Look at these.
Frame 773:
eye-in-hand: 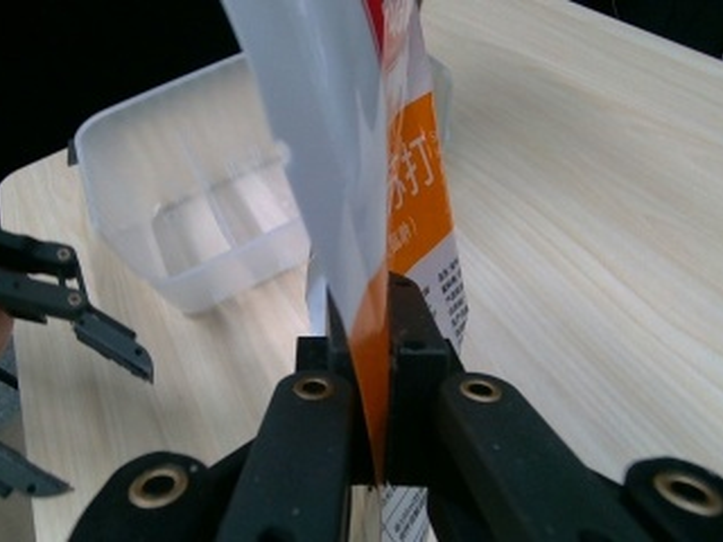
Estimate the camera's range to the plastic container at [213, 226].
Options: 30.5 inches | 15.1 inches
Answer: 15.1 inches
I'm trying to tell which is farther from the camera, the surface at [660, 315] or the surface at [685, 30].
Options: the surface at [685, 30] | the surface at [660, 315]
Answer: the surface at [685, 30]
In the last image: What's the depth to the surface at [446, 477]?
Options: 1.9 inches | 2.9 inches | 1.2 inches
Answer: 2.9 inches
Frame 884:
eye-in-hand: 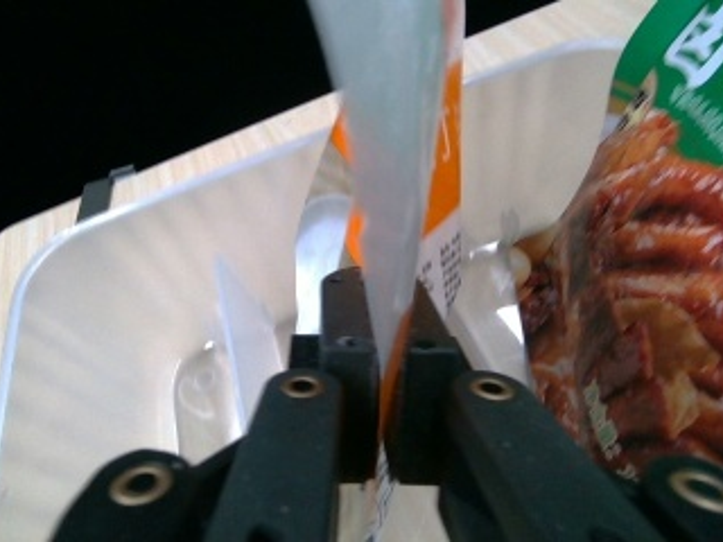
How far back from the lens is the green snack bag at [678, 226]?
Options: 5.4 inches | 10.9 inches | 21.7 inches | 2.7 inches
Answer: 5.4 inches
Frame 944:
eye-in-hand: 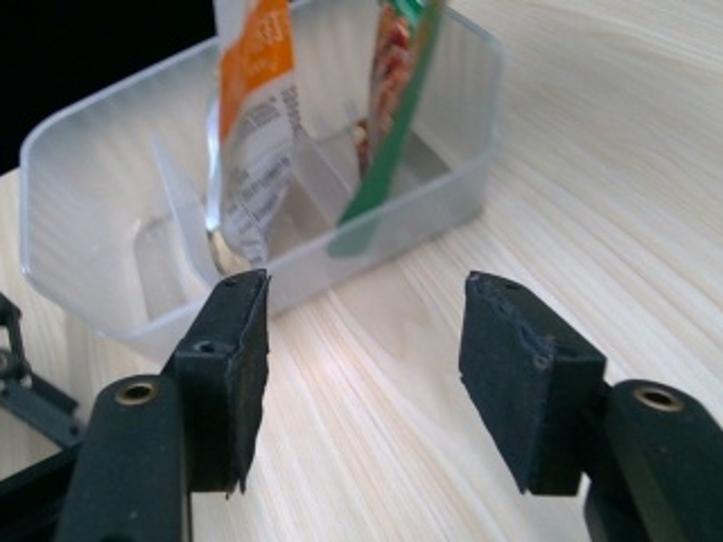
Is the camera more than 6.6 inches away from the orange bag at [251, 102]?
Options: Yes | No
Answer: Yes
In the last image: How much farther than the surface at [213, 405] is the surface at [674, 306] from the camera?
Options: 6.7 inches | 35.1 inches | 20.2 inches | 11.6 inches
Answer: 6.7 inches
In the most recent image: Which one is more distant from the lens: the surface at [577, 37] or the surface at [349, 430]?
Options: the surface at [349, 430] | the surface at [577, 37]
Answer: the surface at [577, 37]
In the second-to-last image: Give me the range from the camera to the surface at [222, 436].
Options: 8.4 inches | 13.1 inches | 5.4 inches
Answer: 8.4 inches
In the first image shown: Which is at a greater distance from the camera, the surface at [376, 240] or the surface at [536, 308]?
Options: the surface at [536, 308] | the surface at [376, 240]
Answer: the surface at [536, 308]
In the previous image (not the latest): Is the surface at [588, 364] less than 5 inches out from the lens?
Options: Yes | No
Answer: No
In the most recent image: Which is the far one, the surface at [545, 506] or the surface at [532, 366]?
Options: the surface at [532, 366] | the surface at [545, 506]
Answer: the surface at [545, 506]
